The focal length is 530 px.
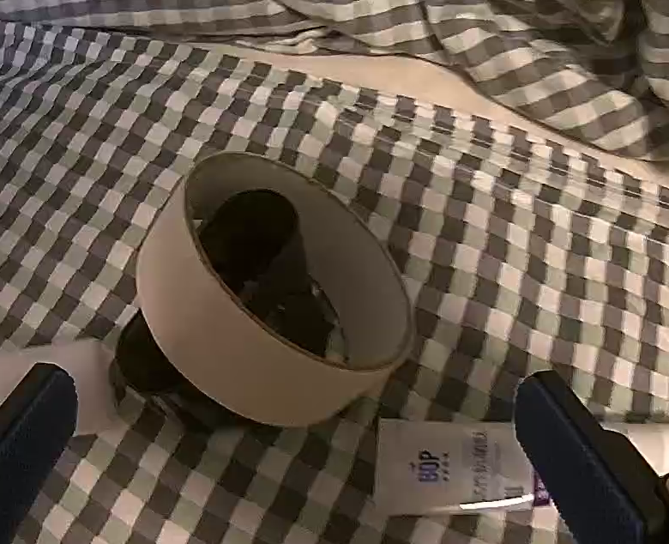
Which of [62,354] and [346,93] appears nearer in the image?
[62,354]

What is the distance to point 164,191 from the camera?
216mm

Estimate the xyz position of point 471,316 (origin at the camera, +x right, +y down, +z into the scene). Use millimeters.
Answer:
(50, 17, 191)

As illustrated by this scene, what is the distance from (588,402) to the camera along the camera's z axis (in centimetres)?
17.6

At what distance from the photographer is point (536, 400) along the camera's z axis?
0.10 m

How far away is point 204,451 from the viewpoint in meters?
0.17

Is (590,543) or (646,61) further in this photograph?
(646,61)

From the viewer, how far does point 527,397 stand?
10.9 cm

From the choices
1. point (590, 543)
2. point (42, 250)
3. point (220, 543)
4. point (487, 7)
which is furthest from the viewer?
point (487, 7)

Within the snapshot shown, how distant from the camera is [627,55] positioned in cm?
20.7

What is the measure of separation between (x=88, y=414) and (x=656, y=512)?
0.17 meters

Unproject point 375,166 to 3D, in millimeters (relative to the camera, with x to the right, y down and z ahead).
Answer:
(17, -44, 220)

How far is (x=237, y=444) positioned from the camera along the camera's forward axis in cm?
16.9

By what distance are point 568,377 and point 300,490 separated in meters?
0.10

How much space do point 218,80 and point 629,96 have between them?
0.20 meters

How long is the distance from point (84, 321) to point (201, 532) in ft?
0.30

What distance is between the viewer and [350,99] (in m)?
0.24

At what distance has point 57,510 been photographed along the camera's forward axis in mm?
153

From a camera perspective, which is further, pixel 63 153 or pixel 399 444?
pixel 63 153

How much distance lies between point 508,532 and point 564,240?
0.385 feet

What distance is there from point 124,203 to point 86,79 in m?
0.09

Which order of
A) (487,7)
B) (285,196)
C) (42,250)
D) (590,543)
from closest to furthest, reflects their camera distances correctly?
(590,543), (285,196), (42,250), (487,7)

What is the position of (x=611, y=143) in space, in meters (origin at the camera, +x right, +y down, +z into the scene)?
(0.134, -0.058, 0.223)
